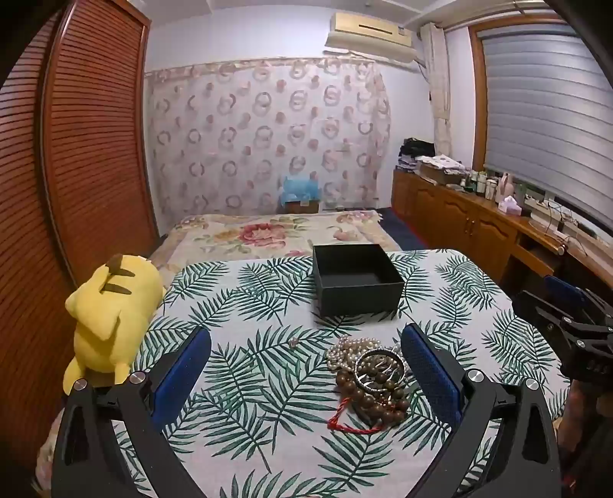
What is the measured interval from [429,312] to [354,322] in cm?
13.4

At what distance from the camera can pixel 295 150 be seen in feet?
6.639

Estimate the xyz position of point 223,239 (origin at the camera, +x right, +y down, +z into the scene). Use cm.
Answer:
(-45.2, -11.8, 123.7)

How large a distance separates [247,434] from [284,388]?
0.242 ft

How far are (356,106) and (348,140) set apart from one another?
36.2 cm

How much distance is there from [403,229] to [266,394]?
1.336 m

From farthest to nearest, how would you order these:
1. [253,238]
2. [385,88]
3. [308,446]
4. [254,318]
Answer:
[385,88] > [253,238] > [254,318] > [308,446]

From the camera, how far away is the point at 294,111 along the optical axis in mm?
1831

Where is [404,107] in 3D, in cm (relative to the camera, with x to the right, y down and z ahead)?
(101.0, -156.9, 189.5)

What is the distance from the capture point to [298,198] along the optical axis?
6.876 feet

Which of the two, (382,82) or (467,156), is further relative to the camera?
(382,82)

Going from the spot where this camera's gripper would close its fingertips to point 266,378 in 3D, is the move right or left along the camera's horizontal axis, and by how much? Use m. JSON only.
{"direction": "left", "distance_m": 0.048}

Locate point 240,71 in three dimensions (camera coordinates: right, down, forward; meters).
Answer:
(-0.585, -1.693, 1.540)

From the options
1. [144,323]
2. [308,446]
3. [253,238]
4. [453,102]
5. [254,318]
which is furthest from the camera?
[453,102]

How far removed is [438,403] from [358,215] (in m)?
1.566

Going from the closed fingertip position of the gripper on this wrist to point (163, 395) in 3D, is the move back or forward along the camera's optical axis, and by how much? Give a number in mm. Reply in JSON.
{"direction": "back", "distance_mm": 71}

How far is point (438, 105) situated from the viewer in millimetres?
1626

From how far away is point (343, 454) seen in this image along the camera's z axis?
0.173 m

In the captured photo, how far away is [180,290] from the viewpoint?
40.2 cm

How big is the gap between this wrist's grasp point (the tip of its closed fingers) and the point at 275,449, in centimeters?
16.5

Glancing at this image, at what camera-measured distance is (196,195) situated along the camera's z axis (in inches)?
79.81

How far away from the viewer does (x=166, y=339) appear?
0.299 meters

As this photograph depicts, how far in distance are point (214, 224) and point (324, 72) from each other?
1.705 metres

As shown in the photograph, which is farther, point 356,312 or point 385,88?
point 385,88

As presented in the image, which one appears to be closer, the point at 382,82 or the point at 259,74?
the point at 259,74

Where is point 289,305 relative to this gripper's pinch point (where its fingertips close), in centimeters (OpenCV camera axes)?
(-2.8, 3.8, 24.6)

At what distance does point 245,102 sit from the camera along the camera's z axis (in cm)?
170.5
